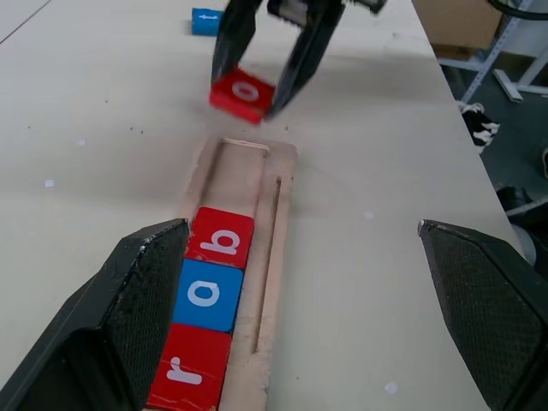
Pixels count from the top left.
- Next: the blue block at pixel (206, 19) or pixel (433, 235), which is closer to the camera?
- Pixel (433, 235)
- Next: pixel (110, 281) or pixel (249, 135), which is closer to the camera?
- Pixel (110, 281)
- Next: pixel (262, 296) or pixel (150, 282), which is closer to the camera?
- Pixel (150, 282)
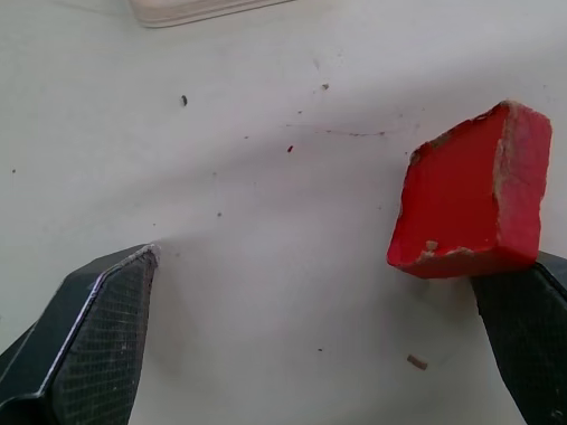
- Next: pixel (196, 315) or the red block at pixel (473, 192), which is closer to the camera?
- The red block at pixel (473, 192)
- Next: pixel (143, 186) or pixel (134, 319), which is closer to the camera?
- Pixel (134, 319)
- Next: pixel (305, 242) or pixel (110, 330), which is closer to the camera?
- Pixel (110, 330)
